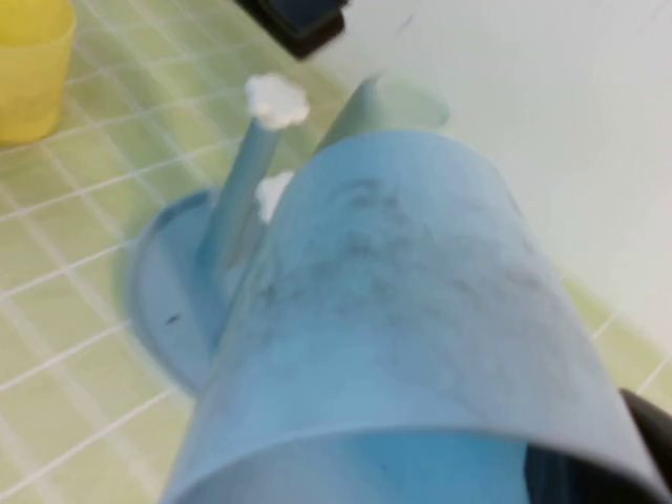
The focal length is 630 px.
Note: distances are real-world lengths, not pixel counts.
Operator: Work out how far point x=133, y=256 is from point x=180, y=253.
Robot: 1.2 inches
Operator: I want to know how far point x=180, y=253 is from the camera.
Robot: 16.3 inches
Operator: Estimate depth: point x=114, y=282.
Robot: 15.2 inches
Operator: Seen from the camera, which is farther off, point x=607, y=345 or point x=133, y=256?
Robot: Point x=607, y=345
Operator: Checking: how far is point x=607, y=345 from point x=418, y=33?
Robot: 11.4 inches
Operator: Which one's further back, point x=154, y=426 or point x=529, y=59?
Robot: Point x=529, y=59
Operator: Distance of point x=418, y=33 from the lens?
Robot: 20.6 inches
